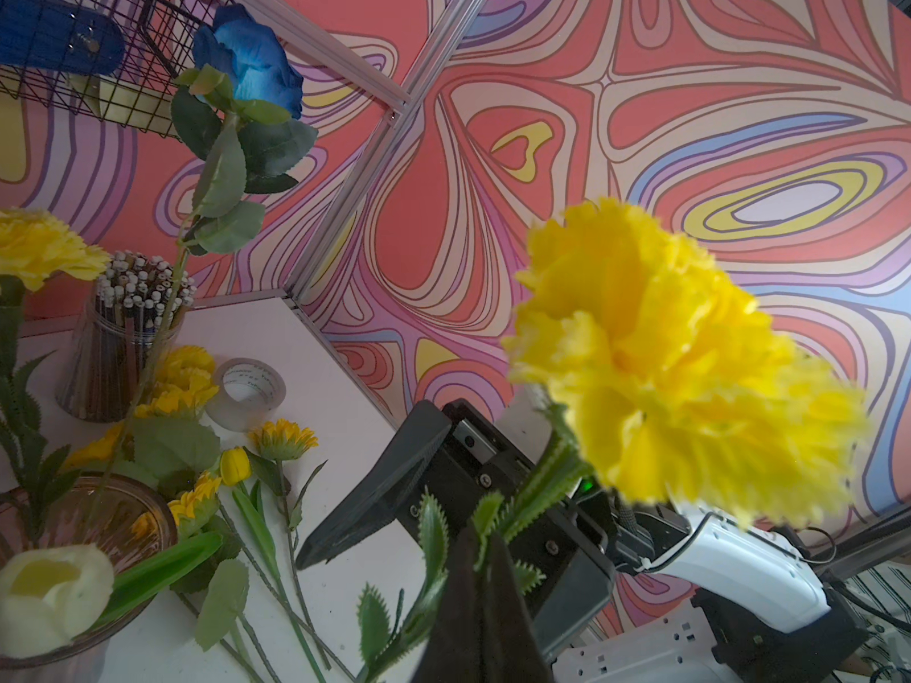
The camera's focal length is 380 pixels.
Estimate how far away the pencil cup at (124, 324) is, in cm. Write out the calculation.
Actual span ≈ 20.2 cm
Opposite edges: (70, 414), (164, 260)
Span in the image = √((164 − 70)² + (414 − 260)²) = 180 px
Depth = focal length × actual span ÷ span in the image = 380 × 20.2 ÷ 180 = 42.6 cm
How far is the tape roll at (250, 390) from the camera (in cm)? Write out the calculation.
Actual span ≈ 11.0 cm
Opposite edges: (238, 432), (256, 359)
Span in the image = √((256 − 238)² + (432 − 359)²) = 75 px
Depth = focal length × actual span ÷ span in the image = 380 × 11.0 ÷ 75 = 55.7 cm
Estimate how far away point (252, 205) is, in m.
0.24
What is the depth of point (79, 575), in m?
0.14
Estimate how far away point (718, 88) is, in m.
0.55
